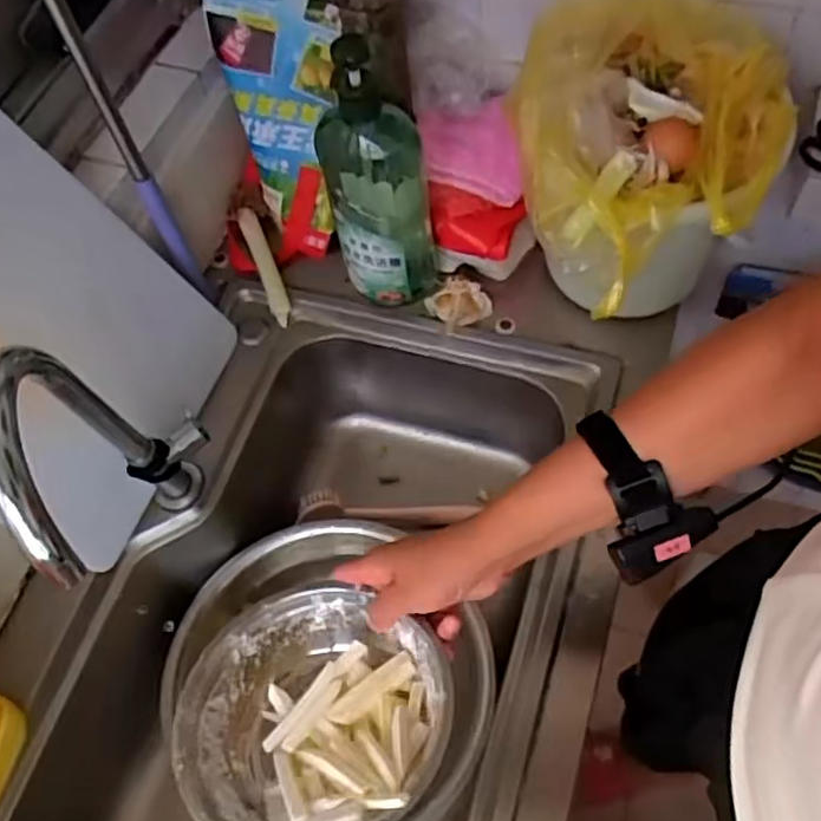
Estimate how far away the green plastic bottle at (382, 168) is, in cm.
73.3
